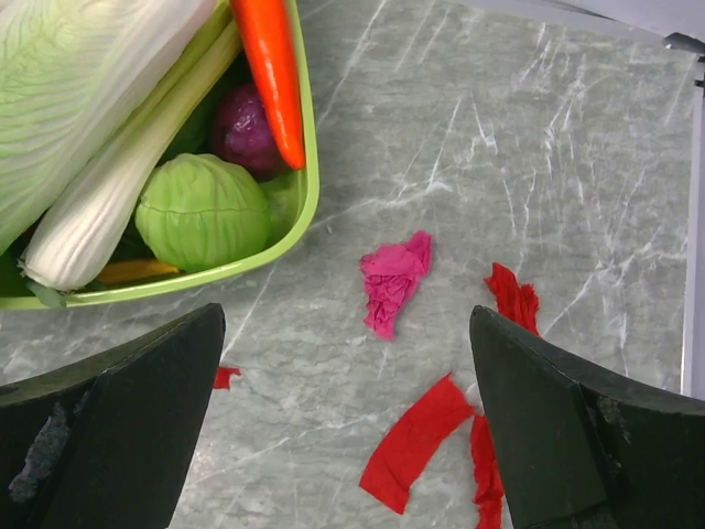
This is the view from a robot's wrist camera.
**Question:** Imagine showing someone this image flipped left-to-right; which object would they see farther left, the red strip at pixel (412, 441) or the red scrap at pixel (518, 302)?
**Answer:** the red scrap

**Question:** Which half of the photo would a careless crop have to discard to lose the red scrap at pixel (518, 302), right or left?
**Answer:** right

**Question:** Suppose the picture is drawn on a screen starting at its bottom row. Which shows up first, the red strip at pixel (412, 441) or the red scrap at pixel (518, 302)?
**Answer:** the red strip

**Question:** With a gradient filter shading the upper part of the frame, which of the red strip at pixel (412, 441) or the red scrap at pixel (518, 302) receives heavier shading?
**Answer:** the red scrap

